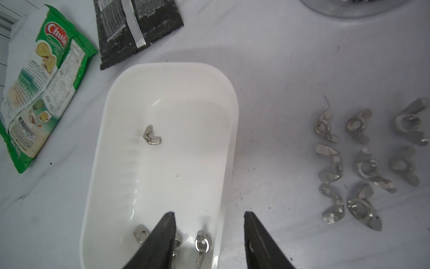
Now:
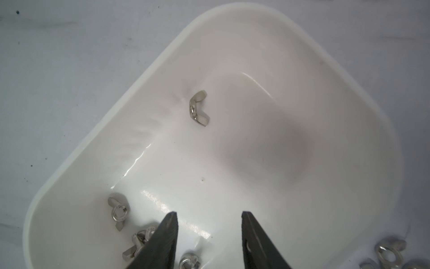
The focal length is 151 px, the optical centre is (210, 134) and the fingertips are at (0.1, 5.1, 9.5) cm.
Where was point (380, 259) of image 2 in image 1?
[319, 133]
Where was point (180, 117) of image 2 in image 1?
[145, 149]
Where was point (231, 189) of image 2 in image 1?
[199, 168]
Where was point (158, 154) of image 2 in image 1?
[145, 180]
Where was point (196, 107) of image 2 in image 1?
[149, 136]
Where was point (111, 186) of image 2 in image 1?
[128, 221]
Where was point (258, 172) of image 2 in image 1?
[208, 144]
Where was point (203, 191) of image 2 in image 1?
[184, 183]
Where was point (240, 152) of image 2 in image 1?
[190, 141]
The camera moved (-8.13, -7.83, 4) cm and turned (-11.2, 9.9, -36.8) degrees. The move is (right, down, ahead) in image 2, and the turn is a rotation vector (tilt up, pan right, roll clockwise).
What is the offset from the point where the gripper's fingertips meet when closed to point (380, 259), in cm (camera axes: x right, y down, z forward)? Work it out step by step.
In image 1: (319, 133)
Lens distortion: small
Corrected for the turn = (319, 133) rotated by (11.2, -9.9, 36.8) degrees = (274, 158)
Parallax in x = 274 − 380 = -106 px
Pixels from centre = 274 − 210 = 64 px
Depth = (focal length × move right − pixels from centre × move ahead) ÷ parallax = (151 × (-8.13) − 64 × 4) ÷ (-106) = (-1227.63 − 256) ÷ (-106) = -1483.63 ÷ (-106) = 14.0 cm
Right of the camera ≈ 15.8 cm
Down from the camera ≈ 10.8 cm
Offset = (right, down, depth) − fingertips = (15.8, 10.8, 14.0) − (0.1, 5.1, 9.5) = (15.7, 5.7, 4.5) cm
Would closing now pinch that exact spot? no
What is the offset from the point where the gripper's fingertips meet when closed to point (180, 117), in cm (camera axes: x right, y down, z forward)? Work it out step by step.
In image 1: (145, 149)
Lens distortion: small
Corrected for the turn = (145, 149) rotated by (11.2, -9.9, 36.8) degrees = (125, 65)
Parallax in x = 125 − 180 = -55 px
Pixels from centre = 125 − 210 = -85 px
Depth = (focal length × move right − pixels from centre × move ahead) ÷ parallax = (151 × (-8.13) − (-85) × 4) ÷ (-55) = (-1227.63 − (-340)) ÷ (-55) = -887.63 ÷ (-55) = 16.1 cm
Right of the camera = (x − centre x) × depth ÷ focal length = (180 − 210) × 16.1 ÷ 151 = -3.2 cm
Down from the camera = (y − centre y) × depth ÷ focal length = (117 − 134) × 16.1 ÷ 151 = -1.8 cm
Offset = (right, down, depth) − fingertips = (-3.2, -1.8, 16.1) − (0.1, 5.1, 9.5) = (-3.3, -6.9, 6.6) cm
Would closing now pinch that exact spot? no
